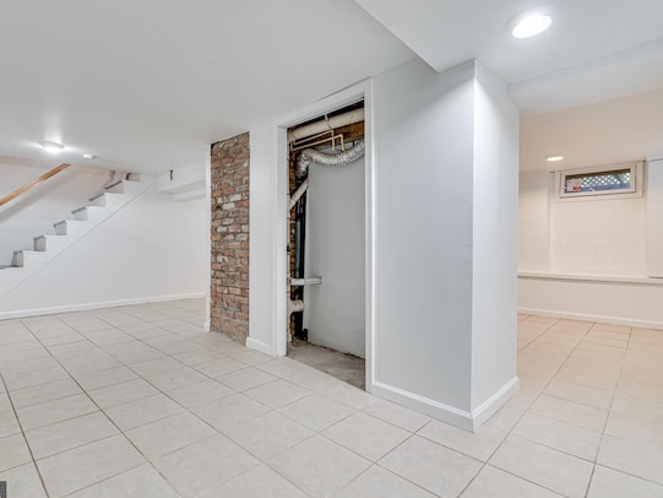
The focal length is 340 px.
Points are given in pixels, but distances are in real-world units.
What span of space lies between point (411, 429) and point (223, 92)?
276 centimetres

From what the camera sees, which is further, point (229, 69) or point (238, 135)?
point (238, 135)

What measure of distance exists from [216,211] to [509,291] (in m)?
3.23

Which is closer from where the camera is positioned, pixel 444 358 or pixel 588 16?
pixel 588 16

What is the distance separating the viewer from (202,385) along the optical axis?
2564mm

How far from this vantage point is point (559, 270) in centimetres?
554

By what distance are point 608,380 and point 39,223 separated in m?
7.69

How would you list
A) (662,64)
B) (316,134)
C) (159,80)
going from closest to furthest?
(662,64) → (159,80) → (316,134)

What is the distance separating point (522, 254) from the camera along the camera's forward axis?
578cm

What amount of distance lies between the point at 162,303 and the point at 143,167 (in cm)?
243

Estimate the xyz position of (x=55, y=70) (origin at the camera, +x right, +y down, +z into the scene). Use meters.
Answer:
(-1.96, -1.27, 2.31)

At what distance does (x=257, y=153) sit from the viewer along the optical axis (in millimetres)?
3502

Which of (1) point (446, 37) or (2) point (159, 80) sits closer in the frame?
(1) point (446, 37)

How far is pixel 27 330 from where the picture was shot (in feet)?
13.3

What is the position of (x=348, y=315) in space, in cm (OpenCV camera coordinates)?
(16, 67, 347)

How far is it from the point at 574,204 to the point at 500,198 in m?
4.05

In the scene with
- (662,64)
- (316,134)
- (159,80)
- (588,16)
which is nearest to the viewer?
(588,16)

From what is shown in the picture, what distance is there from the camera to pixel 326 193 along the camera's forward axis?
363cm

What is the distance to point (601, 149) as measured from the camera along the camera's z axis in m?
4.29

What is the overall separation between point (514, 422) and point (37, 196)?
7.12 metres

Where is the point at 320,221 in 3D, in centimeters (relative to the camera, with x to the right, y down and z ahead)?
(-13, -30, 371)

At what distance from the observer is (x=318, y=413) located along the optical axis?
2170 millimetres

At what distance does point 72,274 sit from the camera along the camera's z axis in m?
5.22
